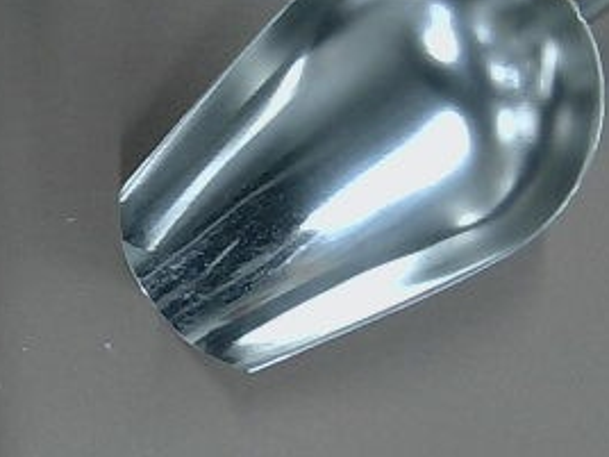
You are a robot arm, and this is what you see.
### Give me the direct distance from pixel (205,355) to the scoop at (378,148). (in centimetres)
~8.5 centimeters

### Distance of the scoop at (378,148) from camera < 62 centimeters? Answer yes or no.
yes

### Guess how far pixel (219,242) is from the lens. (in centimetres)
~32.9 centimeters

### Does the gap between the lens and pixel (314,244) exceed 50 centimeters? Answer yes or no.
no

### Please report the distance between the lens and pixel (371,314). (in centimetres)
~32.8 centimeters

